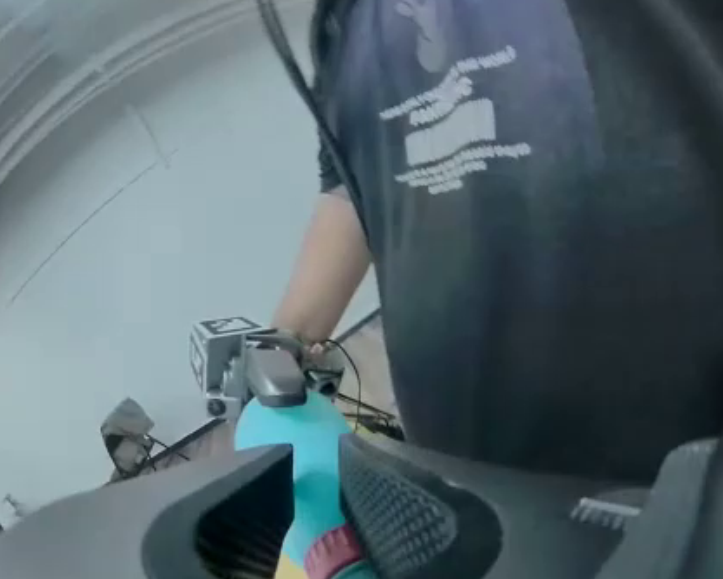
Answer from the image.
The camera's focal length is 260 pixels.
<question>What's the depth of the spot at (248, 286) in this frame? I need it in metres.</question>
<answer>2.436 m.</answer>
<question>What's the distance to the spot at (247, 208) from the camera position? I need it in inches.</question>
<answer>91.4 in.</answer>
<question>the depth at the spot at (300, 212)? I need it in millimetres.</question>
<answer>2549 mm.</answer>
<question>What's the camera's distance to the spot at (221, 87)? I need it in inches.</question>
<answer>78.6 in.</answer>
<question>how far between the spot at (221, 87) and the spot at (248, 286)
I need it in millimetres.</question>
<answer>2053 mm.</answer>
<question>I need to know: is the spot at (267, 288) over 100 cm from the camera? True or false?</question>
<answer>True.</answer>
